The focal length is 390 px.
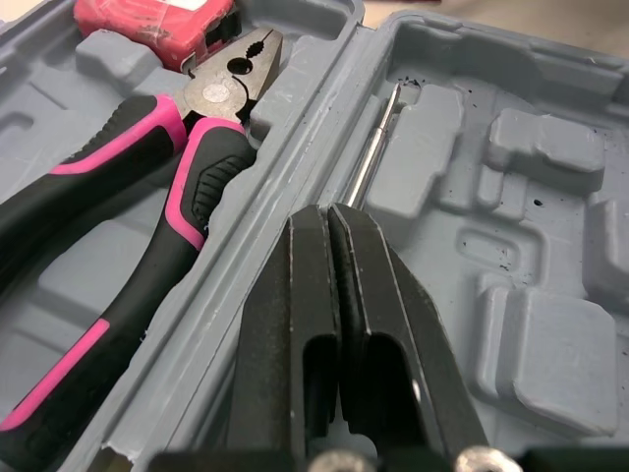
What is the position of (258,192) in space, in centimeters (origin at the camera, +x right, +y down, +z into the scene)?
(-1.6, -1.2, 10.8)

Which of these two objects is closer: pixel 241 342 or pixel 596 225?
pixel 241 342

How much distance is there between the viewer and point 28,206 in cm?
10.3

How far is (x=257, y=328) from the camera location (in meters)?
0.064

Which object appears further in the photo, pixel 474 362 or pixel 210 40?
pixel 210 40

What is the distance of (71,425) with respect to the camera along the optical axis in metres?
0.083

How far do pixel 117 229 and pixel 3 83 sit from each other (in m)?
0.088

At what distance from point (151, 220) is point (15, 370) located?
5.0cm

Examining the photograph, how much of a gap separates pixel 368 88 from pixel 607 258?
0.089 metres

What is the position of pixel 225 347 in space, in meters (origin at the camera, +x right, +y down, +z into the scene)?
(-0.020, 0.024, 0.083)

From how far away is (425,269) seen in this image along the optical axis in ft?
0.362

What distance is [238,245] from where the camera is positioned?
0.097 meters

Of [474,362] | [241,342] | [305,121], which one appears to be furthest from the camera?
[305,121]

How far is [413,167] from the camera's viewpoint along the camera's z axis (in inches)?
4.58

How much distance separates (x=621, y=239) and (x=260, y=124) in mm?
111

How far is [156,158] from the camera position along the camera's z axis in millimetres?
120

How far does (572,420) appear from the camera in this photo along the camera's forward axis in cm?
7.8

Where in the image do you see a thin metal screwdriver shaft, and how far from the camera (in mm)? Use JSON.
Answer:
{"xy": [378, 147], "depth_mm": 124}
